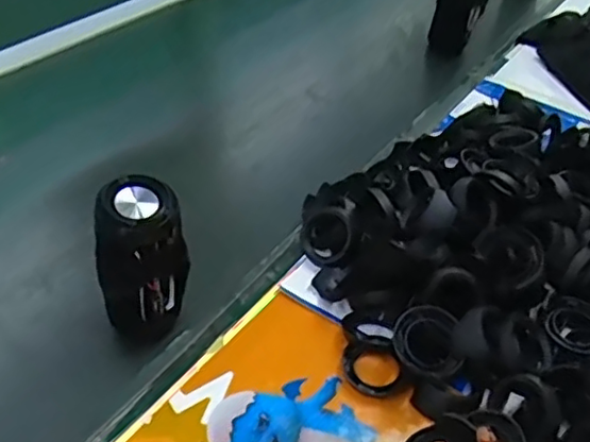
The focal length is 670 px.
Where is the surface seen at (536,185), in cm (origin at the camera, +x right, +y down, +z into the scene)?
(24.8, -3.7, 67.7)

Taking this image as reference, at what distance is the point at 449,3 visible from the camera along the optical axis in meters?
1.10

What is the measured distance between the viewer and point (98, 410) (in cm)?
53.3

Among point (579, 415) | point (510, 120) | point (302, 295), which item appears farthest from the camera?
point (510, 120)

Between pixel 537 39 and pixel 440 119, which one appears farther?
pixel 537 39

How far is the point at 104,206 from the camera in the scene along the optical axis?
0.52 meters

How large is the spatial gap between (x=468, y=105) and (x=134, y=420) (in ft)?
2.16

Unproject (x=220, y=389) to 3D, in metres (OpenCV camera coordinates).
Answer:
(-0.062, 0.141, 0.557)

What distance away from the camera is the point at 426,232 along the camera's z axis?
0.64m

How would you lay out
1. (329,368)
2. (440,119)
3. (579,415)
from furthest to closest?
(440,119)
(329,368)
(579,415)

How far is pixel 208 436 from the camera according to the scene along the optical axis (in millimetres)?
521

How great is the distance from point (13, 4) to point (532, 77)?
1274mm

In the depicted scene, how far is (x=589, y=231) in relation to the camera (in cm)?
65.6

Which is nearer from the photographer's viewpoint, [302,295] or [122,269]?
[122,269]

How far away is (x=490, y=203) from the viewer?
64.9 cm

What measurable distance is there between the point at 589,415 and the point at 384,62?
755 mm

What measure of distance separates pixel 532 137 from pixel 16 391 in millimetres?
596

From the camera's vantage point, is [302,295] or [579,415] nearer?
[579,415]

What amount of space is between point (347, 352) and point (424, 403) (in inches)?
3.16

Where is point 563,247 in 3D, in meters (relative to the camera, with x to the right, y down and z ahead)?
(0.259, 0.025, 0.630)

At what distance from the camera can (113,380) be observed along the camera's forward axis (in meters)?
0.57

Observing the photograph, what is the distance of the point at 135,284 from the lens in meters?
0.55

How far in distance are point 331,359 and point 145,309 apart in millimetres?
167
